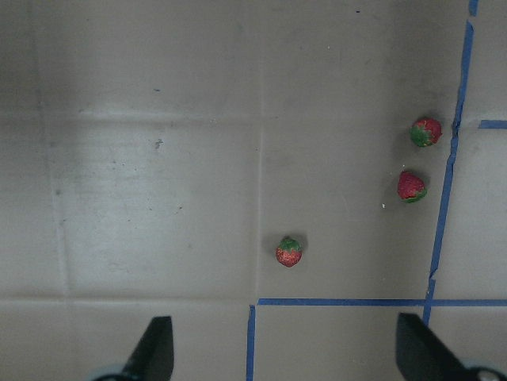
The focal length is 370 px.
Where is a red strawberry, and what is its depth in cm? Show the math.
Pixel: (410, 188)
Endpoints: (402, 171), (416, 200)
Apparent span = √((416 − 402)² + (200 − 171)²) = 32 px
Real span ≈ 3.8 cm
Depth = focal length × real span ÷ apparent span = 370 × 3.8 ÷ 32 = 43.9 cm
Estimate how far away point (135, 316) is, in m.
0.493
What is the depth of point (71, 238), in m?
0.462
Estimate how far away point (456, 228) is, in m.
0.471
